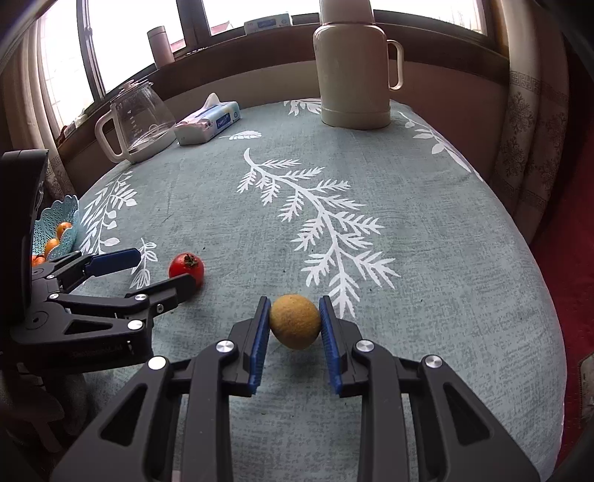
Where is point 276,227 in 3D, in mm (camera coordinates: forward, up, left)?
(190, 14, 16)

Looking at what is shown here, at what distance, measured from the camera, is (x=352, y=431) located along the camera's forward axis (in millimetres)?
82

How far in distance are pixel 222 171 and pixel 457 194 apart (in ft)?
0.917

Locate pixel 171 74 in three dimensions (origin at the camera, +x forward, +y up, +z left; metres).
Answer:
(0.473, 0.520, 0.376)

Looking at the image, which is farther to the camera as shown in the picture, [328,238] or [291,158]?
[291,158]

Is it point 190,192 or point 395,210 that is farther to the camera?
point 190,192

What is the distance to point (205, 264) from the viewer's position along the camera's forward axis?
7.01 inches

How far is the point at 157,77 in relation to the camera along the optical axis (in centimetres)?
47.2

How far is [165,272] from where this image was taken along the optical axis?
17.9cm

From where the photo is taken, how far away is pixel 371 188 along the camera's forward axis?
21.0cm

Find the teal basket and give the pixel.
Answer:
(65, 217)

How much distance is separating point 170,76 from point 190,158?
45.4cm

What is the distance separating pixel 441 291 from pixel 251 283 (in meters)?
0.131

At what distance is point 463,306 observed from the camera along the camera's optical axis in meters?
0.113

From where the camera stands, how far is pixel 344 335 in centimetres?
8.5

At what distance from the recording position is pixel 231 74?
1.604ft

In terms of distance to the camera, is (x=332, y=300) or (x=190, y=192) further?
(x=190, y=192)

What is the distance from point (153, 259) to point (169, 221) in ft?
0.185
